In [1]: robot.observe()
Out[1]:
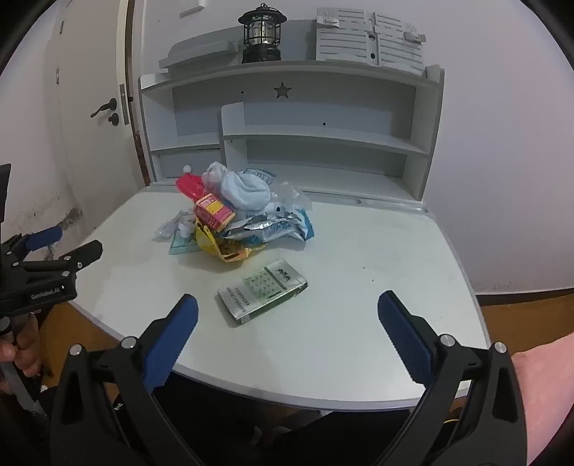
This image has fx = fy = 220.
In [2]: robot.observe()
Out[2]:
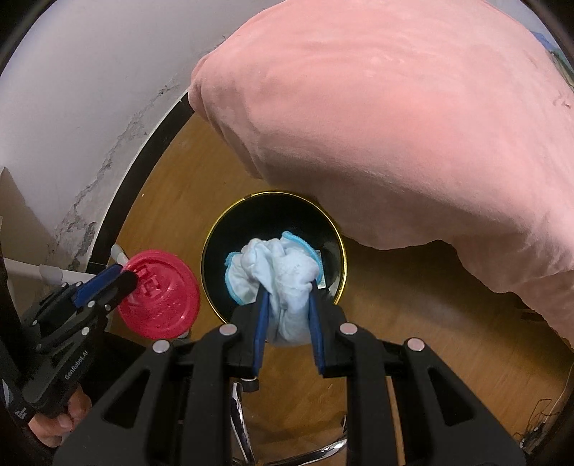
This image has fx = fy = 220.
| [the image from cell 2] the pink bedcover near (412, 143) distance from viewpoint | 16.9 cm |
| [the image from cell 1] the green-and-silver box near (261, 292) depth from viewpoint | 25.7 cm |
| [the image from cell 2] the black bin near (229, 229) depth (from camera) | 41.8 cm |
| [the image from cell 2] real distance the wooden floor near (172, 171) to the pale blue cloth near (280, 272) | 87.4 cm |
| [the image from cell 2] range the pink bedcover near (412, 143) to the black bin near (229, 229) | 34.6 cm |
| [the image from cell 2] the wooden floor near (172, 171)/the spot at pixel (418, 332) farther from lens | The wooden floor near (172, 171) |
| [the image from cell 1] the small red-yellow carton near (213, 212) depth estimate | 27.8 cm |
